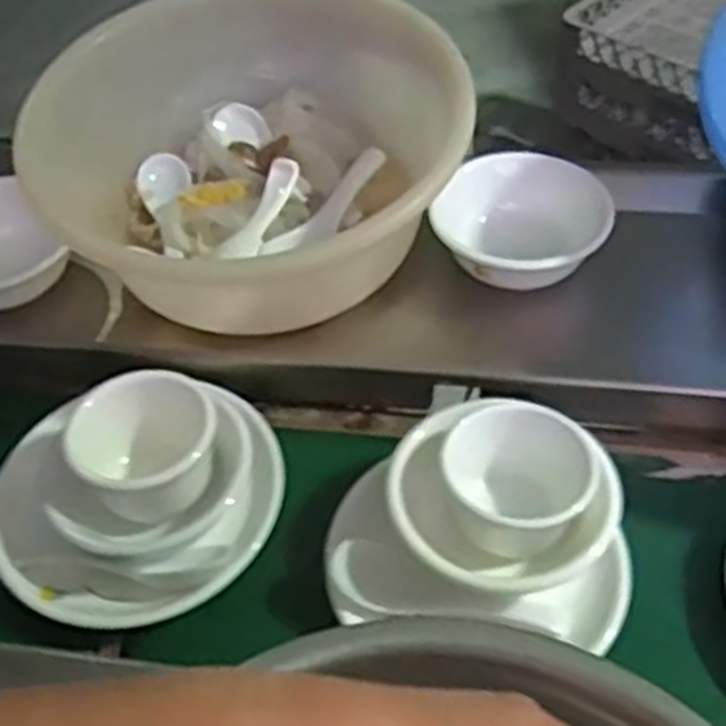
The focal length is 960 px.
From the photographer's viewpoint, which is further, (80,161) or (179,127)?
(179,127)

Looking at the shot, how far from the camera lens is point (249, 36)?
27.06 inches

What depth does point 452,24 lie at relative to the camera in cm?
225.0

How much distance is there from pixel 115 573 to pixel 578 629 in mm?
239

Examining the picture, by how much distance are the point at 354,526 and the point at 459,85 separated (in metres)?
0.261

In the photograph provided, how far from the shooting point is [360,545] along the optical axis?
504 millimetres

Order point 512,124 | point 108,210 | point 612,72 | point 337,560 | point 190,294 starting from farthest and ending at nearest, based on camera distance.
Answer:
point 512,124 > point 612,72 > point 108,210 > point 190,294 > point 337,560

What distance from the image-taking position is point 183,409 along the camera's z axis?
1.802 ft

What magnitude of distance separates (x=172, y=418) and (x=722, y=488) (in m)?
0.315

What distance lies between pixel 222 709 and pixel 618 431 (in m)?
0.387

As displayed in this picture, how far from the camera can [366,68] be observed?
655 mm

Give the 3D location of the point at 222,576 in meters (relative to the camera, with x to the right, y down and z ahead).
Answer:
(-0.073, 0.111, 0.504)

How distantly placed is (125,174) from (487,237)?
9.81 inches

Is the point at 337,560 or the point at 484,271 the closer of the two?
the point at 337,560

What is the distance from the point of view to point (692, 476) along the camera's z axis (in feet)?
1.825

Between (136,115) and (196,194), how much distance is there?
0.075 meters

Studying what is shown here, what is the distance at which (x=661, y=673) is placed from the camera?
463 mm

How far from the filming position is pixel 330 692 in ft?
0.841

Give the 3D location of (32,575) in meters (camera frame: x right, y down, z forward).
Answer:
(-0.177, 0.114, 0.517)

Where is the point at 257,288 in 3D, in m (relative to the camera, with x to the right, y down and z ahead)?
(-0.060, -0.042, 0.547)

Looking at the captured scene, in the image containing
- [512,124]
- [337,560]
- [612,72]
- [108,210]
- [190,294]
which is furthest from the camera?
[512,124]

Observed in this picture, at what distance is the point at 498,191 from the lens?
2.042 ft

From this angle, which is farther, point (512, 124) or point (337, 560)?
point (512, 124)
